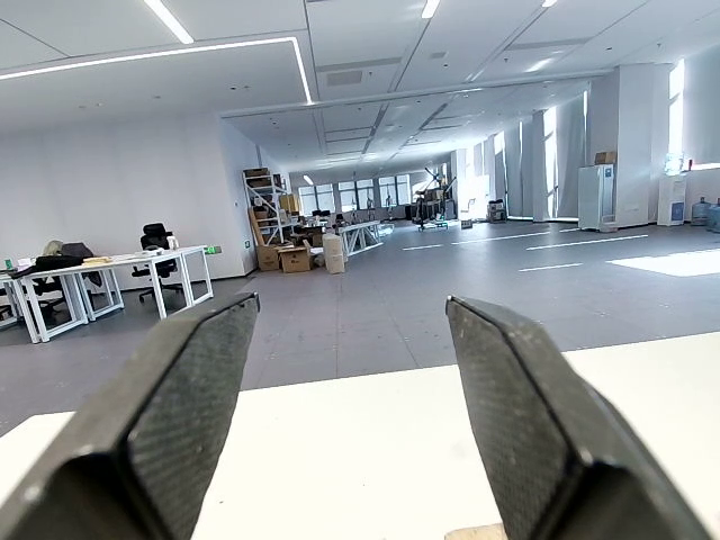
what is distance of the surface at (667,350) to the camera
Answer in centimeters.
About 44.5 centimeters.
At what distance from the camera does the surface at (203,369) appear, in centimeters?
About 7.0 centimeters.
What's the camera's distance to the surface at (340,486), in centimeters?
About 29.2 centimeters.
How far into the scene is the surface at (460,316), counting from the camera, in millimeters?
About 90 millimeters.
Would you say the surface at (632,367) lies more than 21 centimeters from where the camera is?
Yes.
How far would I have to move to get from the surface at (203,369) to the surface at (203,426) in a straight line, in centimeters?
About 1.2 centimeters.
